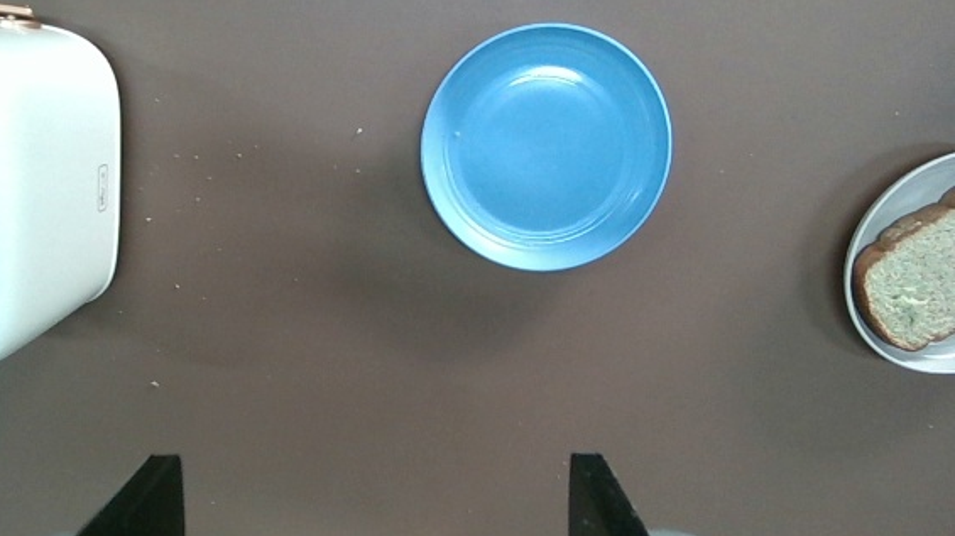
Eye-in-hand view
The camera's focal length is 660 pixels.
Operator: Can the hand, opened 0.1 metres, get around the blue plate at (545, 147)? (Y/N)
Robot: N
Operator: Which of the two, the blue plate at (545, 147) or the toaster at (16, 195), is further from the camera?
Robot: blue plate
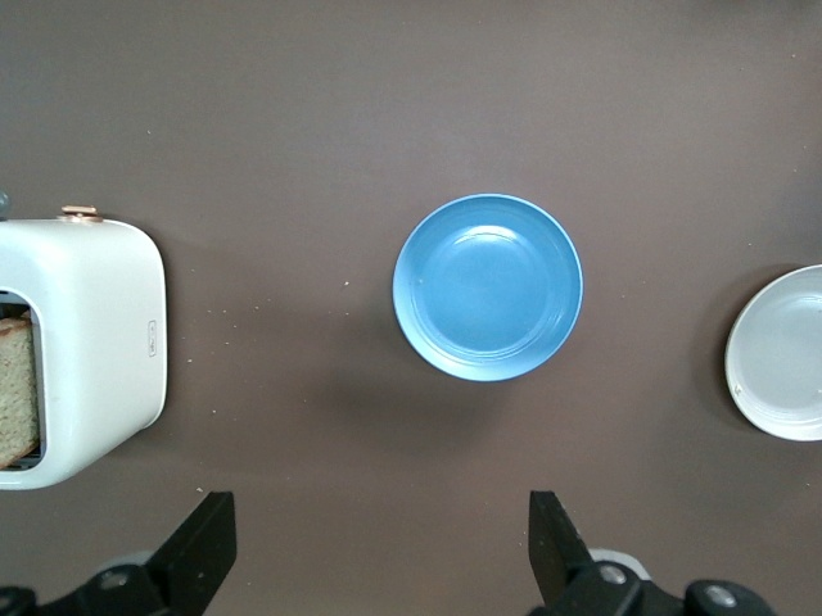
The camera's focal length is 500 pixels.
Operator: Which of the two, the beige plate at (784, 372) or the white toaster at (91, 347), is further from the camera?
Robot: beige plate
